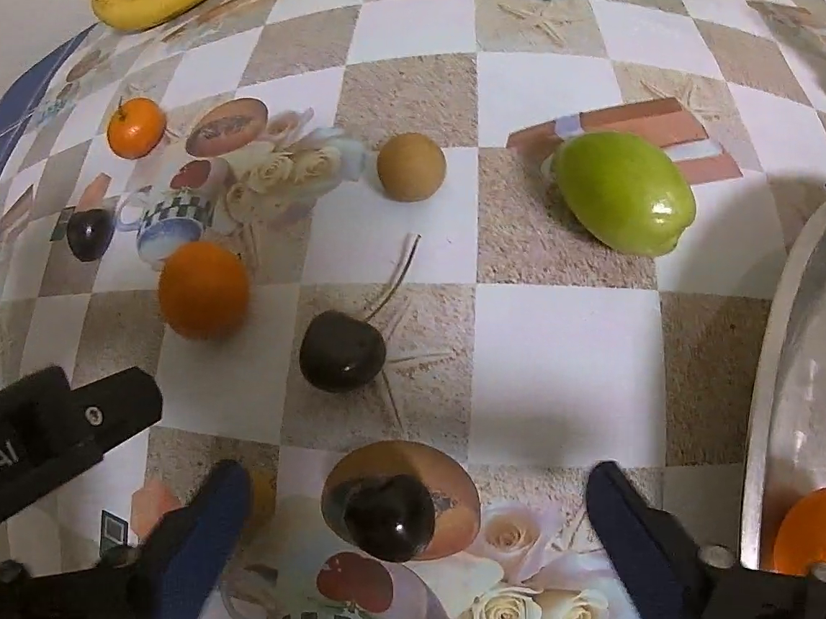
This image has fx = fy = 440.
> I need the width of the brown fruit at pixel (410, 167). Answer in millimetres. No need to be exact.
25 millimetres
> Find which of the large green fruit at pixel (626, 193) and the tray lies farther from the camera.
The large green fruit
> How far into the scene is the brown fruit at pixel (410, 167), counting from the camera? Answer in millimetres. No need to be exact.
148 millimetres
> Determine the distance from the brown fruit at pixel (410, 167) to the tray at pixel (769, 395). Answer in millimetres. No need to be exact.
138 millimetres
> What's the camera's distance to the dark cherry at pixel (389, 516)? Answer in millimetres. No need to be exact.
119 millimetres
